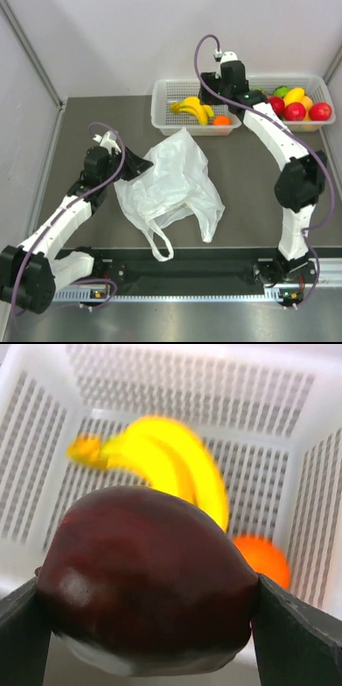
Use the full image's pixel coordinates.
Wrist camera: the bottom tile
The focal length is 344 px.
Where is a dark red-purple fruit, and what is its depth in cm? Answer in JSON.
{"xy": [152, 579], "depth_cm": 10.6}
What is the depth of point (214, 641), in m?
0.115
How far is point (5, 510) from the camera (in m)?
0.353
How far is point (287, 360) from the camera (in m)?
0.300
